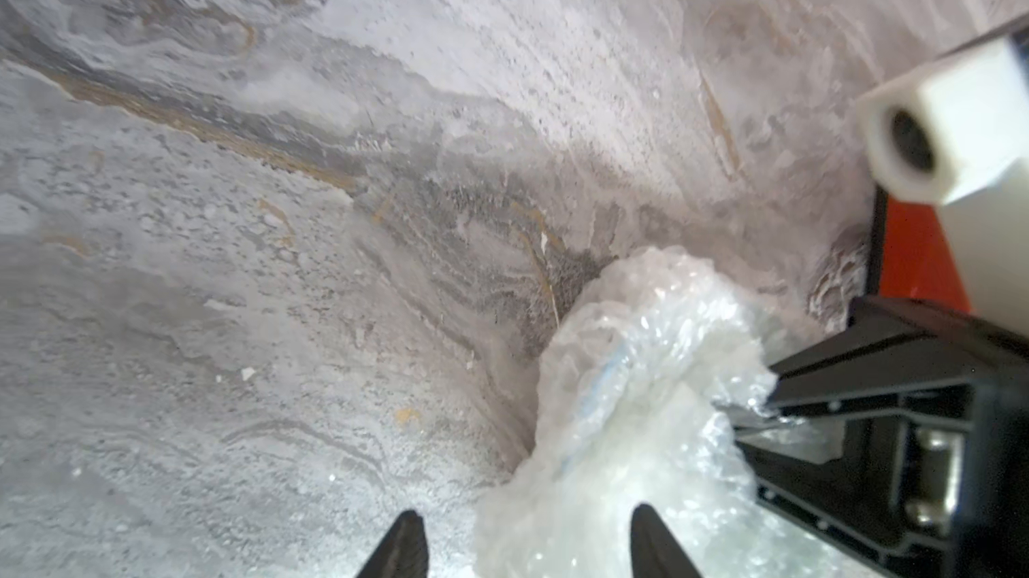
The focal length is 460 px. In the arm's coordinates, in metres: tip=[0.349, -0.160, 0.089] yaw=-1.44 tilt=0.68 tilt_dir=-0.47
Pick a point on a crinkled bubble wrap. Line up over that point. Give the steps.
Crinkled bubble wrap: pixel (651, 354)
Going straight down, the gripper lands at: (441, 436)
Error right in the picture ≈ 0.051 m
Error up in the picture ≈ 0.030 m
Picture right, in the arm's axes = (cos(yaw), sin(yaw)) = (cos(-1.44), sin(-1.44)) = (0.130, -0.991)
Picture up, in the arm's axes = (-sin(yaw), cos(yaw)) = (0.991, 0.130)
Move = error right × picture right + error up × picture up = 0.051 × (0.130, -0.991) + 0.030 × (0.991, 0.130) = (0.036, -0.047) m
Target = tip + move = (0.349, -0.160) + (0.036, -0.047) = (0.385, -0.207) m
Length of the move = √(0.036² + (-0.047)²) = 0.059 m
Already lined up (within 0.02 m)? 0.059 ≥ 0.02, so no
